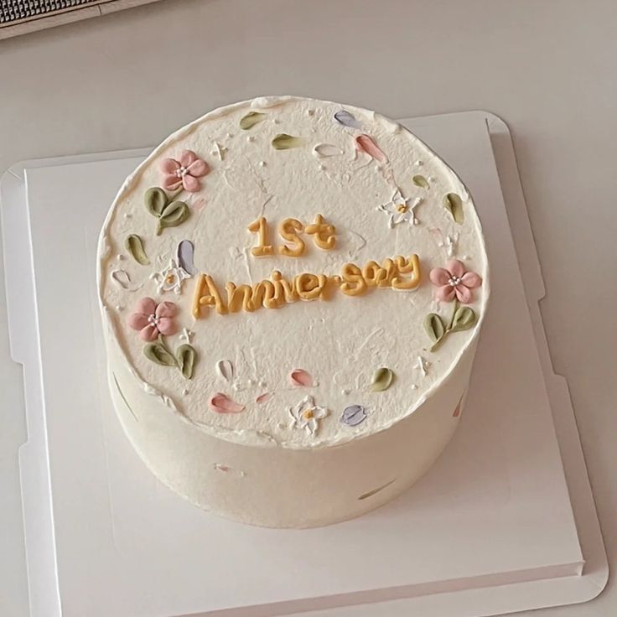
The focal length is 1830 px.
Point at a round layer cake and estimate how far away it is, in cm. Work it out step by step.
Position in the image: (292, 311)
Edge pixels: (276, 526), (306, 100)
Size in the image = √((306 - 276)² + (526 - 100)²) = 427 px
True size ≈ 17.6 cm
Distance = focal length · true size / size in the image = 1830 · 17.6 / 427 = 75.4 cm
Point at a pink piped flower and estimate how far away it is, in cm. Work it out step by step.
Position in the image: (454, 282)
Edge pixels: (429, 274), (479, 286)
Size in the image = √((479 - 429)² + (286 - 274)²) = 51 px
True size ≈ 2.1 cm
Distance = focal length · true size / size in the image = 1830 · 2.1 / 51 = 75.4 cm
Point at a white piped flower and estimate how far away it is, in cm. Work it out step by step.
Position in the image: (401, 209)
Edge pixels: (381, 211), (421, 202)
Size in the image = √((421 - 381)² + (211 - 202)²) = 41 px
True size ≈ 1.7 cm
Distance = focal length · true size / size in the image = 1830 · 1.7 / 41 = 75.9 cm
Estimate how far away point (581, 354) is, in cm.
85.0
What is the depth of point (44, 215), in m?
0.851
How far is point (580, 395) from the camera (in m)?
0.840
